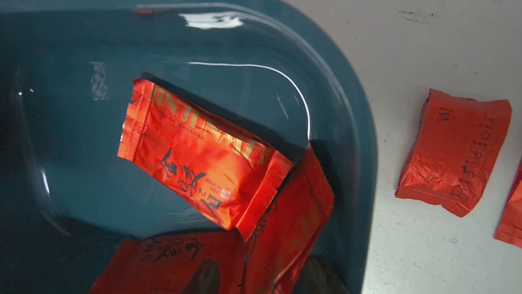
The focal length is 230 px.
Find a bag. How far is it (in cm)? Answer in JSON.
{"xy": [462, 131], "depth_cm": 18.7}
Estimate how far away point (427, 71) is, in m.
0.21
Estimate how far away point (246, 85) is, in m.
0.13
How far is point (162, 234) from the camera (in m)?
0.16
